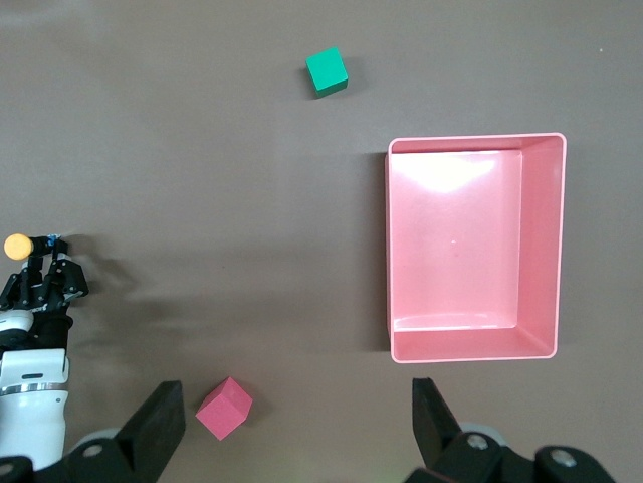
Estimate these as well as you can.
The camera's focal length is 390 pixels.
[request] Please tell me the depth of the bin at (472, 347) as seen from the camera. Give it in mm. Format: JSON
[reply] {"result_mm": 601}
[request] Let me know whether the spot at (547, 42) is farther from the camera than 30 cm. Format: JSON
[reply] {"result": true}
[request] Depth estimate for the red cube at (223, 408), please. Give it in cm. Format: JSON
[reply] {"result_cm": 62.1}
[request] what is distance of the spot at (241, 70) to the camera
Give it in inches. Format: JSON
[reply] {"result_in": 24.3}
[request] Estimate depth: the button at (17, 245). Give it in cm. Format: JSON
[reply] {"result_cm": 57.0}
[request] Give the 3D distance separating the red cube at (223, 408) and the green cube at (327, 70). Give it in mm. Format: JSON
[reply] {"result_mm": 544}
